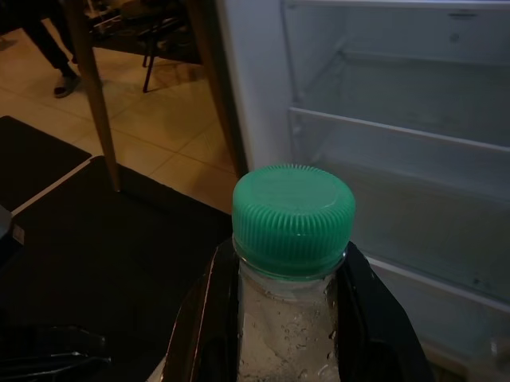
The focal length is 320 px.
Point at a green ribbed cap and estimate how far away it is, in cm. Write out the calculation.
Position in the image: (292, 214)
Opposite edges: (233, 218), (351, 225)
Span in the image = √((351 − 233)² + (225 − 218)²) = 118 px
True span ≈ 2.7 cm
Depth = focal length × true span / span in the image = 320 × 2.7 / 118 = 7.3 cm
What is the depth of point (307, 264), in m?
0.073
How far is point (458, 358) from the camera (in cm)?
63.4
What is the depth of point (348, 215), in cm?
7.0
